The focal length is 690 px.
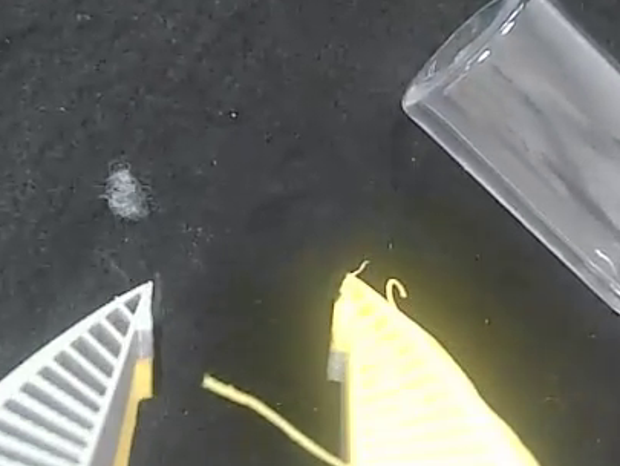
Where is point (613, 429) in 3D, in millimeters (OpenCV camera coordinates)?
(83, 54, 206)

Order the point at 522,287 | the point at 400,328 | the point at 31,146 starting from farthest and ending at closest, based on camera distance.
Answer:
the point at 522,287, the point at 31,146, the point at 400,328

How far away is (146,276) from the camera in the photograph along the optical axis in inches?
6.51

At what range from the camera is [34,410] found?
0.311ft

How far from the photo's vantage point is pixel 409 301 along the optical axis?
0.19 meters

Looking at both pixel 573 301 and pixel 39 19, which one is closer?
pixel 39 19

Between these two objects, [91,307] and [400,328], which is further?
[91,307]

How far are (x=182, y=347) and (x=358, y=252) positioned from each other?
51 mm

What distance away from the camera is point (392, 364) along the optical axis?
110mm

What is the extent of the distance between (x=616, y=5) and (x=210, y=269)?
14.1cm

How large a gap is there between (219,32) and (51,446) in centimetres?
11.5

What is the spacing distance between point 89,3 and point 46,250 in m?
0.06

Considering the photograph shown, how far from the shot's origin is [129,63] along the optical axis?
0.540ft

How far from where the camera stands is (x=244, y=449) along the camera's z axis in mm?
173

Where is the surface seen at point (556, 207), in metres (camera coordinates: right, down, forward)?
(0.059, -0.006, 0.177)

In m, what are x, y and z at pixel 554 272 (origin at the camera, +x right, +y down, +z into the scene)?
(0.067, 0.011, 0.201)

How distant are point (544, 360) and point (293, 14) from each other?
115mm

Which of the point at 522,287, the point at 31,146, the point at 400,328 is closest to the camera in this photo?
the point at 400,328

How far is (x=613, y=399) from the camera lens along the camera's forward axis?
206 millimetres

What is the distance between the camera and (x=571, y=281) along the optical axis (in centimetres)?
20.3

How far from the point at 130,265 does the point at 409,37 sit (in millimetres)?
95

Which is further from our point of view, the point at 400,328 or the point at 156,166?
the point at 156,166

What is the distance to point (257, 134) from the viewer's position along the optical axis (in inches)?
6.88
